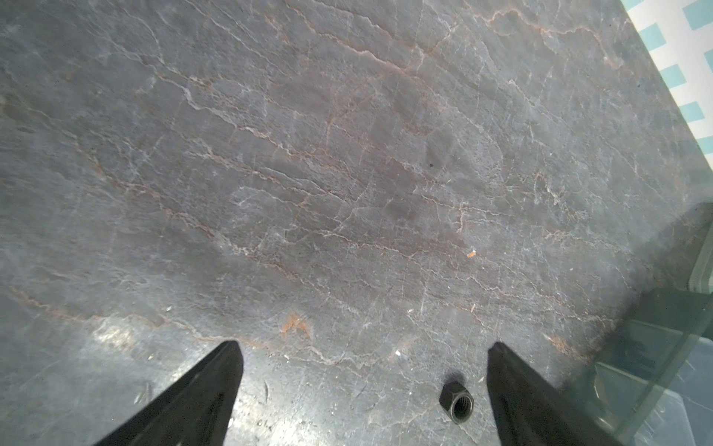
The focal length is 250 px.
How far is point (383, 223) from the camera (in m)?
0.172
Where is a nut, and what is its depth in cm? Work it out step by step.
Location: (456, 400)
Edges: (445, 410), (469, 392)
Apparent size = sqrt((469 - 445)^2 + (410 - 392)^2) = 30 px
Real size: about 2.1 cm
Distance from the camera = focal length * real size / apparent size = 250 * 2.1 / 30 = 17.5 cm
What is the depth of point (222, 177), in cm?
14.0
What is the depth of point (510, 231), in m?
0.212
